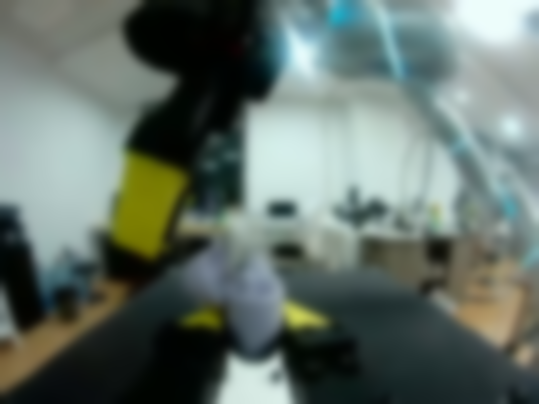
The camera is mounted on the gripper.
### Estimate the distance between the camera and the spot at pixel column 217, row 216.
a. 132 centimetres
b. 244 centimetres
b. 244 centimetres

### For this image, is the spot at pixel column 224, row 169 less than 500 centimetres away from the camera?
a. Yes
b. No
a. Yes

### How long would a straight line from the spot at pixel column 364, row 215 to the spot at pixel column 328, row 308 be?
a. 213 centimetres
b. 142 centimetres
b. 142 centimetres

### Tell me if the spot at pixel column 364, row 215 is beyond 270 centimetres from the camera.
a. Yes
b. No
b. No

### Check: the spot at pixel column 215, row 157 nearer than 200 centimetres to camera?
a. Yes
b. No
b. No

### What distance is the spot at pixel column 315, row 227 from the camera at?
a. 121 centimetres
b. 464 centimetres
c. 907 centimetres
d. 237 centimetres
a. 121 centimetres

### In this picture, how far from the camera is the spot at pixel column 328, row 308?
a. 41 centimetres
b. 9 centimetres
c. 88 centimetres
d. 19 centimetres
a. 41 centimetres

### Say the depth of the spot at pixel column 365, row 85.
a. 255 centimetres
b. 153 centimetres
a. 255 centimetres

